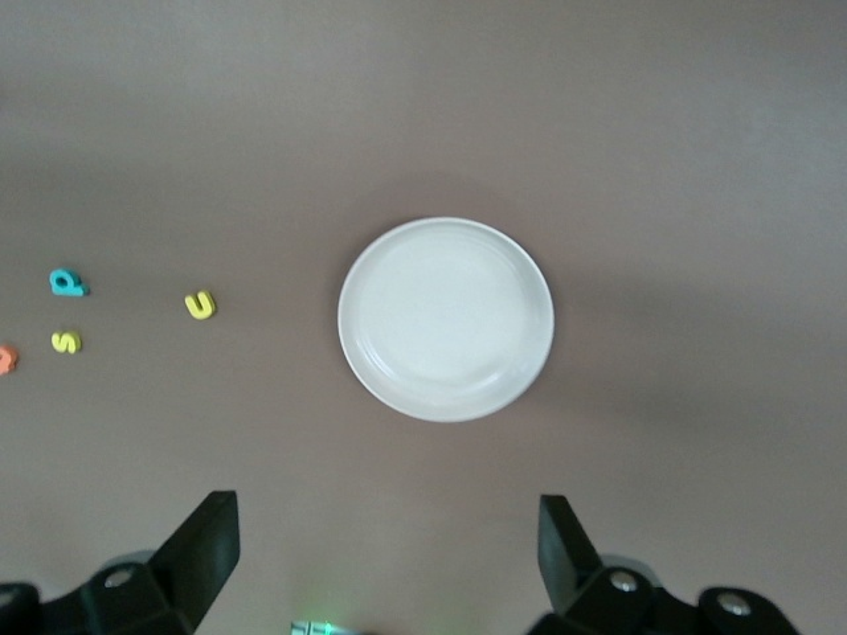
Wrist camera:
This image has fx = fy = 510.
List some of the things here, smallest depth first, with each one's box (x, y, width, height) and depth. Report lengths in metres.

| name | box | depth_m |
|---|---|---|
| white plate | [339, 217, 216, 205] | 0.495 |
| yellow letter | [185, 291, 31, 29] | 0.506 |
| yellow letter | [52, 332, 30, 23] | 0.521 |
| orange letter | [0, 345, 19, 31] | 0.531 |

